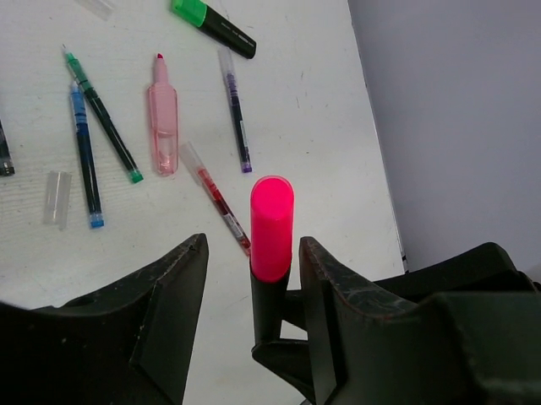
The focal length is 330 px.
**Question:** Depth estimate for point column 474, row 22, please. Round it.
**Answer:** 49 cm

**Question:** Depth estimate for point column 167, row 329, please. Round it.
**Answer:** 10 cm

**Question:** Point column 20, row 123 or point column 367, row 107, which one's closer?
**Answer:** point column 20, row 123

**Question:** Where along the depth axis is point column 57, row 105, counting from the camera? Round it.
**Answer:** 26 cm

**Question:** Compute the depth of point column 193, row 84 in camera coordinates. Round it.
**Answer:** 34 cm

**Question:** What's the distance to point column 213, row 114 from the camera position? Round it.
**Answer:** 36 cm

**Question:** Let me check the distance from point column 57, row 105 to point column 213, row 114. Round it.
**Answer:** 15 cm

